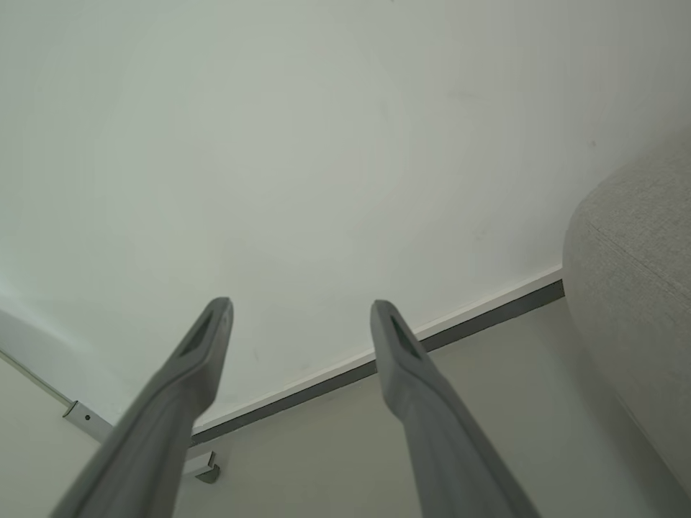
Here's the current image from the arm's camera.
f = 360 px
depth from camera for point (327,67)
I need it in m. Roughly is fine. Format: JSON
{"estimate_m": 0.54}

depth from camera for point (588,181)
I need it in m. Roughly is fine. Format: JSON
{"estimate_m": 0.62}

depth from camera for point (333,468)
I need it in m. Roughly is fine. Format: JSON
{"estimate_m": 0.69}

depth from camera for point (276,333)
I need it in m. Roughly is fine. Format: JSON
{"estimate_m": 0.79}

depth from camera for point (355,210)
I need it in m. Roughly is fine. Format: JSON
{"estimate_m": 0.64}

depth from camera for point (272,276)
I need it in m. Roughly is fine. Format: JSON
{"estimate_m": 0.71}

